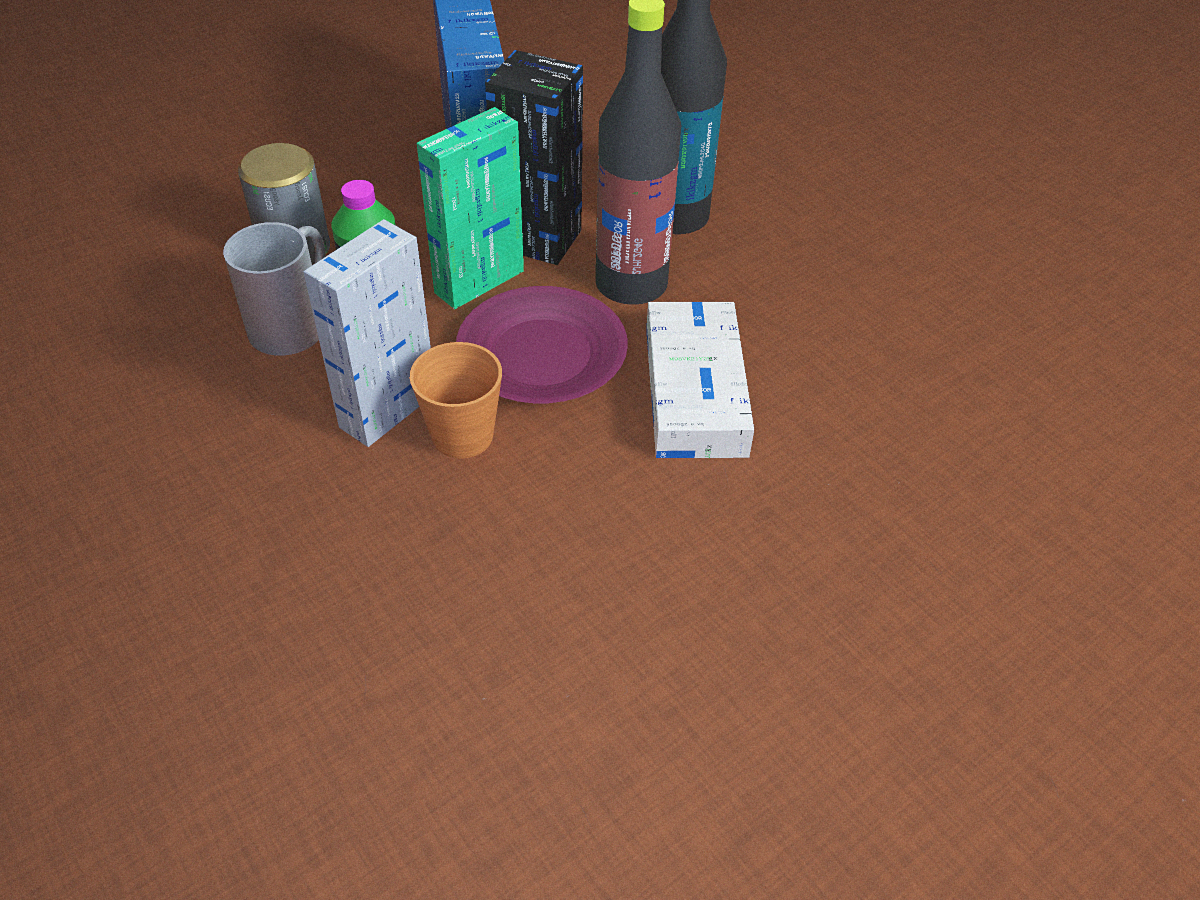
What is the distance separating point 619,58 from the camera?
4.794 feet

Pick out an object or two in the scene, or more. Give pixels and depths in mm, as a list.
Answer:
- bottle [637, 169]: 1016 mm

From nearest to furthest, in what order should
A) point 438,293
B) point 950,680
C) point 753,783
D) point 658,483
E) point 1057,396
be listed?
1. point 753,783
2. point 950,680
3. point 658,483
4. point 1057,396
5. point 438,293

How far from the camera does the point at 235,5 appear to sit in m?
1.534

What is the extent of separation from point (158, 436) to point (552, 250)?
431 millimetres

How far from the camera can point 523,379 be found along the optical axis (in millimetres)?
1057

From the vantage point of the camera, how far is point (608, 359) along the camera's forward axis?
41.91 inches

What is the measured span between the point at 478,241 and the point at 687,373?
252 mm

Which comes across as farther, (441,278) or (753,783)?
(441,278)

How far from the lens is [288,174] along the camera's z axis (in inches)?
42.84

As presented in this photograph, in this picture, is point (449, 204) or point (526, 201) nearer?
point (449, 204)

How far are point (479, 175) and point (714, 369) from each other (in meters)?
0.285

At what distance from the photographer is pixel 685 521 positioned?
0.952 metres

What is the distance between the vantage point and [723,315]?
107.2 centimetres

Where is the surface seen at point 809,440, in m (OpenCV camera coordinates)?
(0.192, -0.009, 1.018)

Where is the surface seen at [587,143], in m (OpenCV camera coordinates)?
(-0.015, -0.367, 1.329)

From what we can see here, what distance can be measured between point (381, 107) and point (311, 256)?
12.26 inches

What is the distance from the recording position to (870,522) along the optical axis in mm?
956
